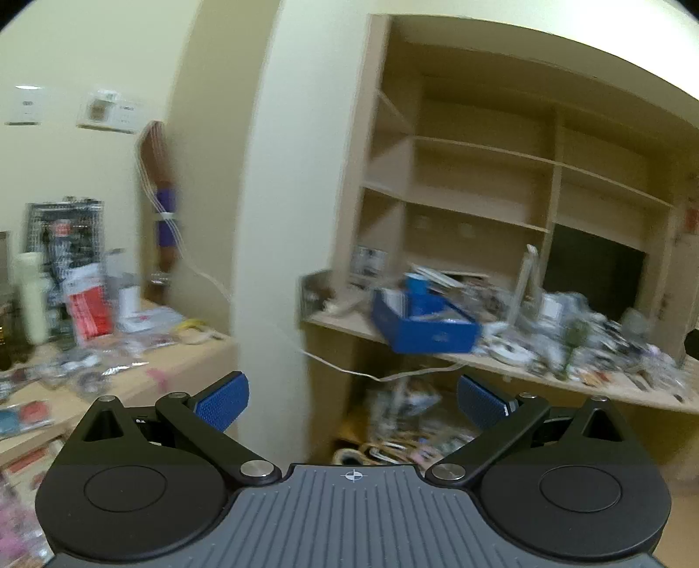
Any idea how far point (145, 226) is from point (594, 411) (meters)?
roughly 0.926 meters
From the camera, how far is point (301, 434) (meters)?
roughly 1.199 meters
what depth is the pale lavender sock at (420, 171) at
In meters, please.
I can't answer that: there isn't a pale lavender sock in the photo.
